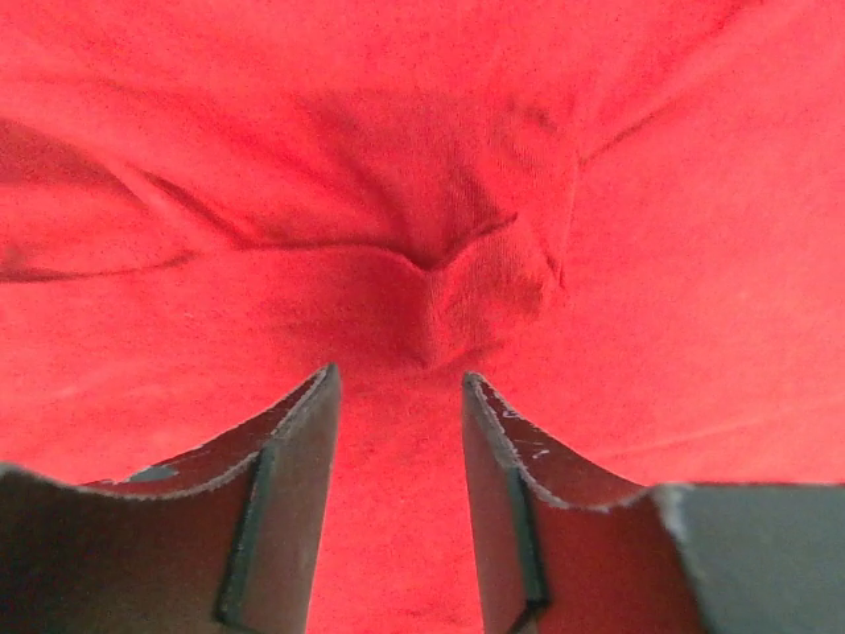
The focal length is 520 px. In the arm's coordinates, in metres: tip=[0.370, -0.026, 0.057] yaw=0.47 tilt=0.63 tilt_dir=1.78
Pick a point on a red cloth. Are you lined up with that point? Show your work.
Red cloth: pixel (573, 201)
Spot straight below the gripper: (384, 337)
Gap right in the image: about 0.070 m
Gap up in the image: about 0.049 m
Image right, in the arm's axes = (cos(yaw), sin(yaw)) = (cos(0.47), sin(0.47)) = (0.892, 0.453)
Image up, in the arm's axes = (-sin(yaw), cos(yaw)) = (-0.453, 0.892)
Move = gap right * image right + gap up * image up = 0.070 * (0.892, 0.453) + 0.049 * (-0.453, 0.892) = (0.040, 0.075) m
New position = tip + move = (0.370, -0.026) + (0.040, 0.075) = (0.410, 0.049) m
Distance to move = sqrt(0.040^2 + 0.075^2) = 0.085 m
Lined up (within 0.02 m)? 0.085 >= 0.02, so no
